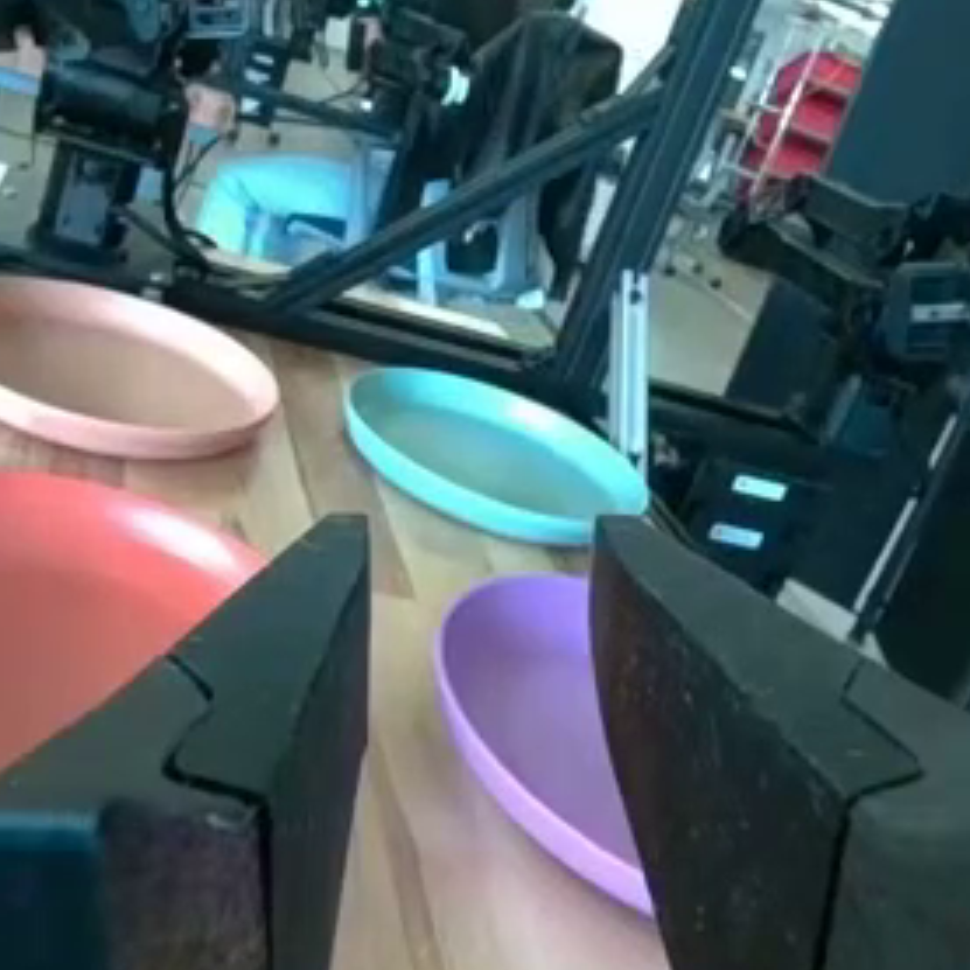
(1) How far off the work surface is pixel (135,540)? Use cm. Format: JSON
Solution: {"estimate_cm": 1.8}
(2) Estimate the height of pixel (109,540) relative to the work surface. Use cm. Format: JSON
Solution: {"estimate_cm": 1.5}
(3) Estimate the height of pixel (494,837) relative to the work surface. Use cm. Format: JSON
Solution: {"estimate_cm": 0.0}
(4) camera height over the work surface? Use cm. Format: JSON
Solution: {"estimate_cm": 24.6}
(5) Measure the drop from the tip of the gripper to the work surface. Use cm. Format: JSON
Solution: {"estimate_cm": 19.7}
